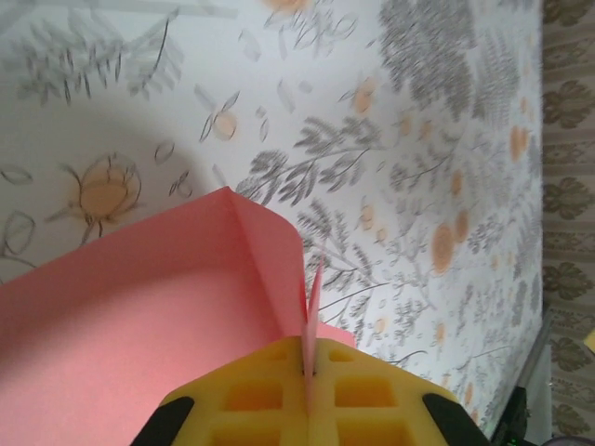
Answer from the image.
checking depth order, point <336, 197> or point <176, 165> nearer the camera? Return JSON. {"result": "point <176, 165>"}
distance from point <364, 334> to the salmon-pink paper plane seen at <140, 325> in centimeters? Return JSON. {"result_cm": 13.1}
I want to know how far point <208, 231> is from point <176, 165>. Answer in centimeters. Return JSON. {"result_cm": 2.5}
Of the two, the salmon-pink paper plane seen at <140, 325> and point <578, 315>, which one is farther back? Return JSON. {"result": "point <578, 315>"}
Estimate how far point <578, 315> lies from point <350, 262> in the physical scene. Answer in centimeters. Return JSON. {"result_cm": 60.0}
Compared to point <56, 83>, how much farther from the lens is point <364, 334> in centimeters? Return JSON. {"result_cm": 11.2}
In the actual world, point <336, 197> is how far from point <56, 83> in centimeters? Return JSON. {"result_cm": 12.1}
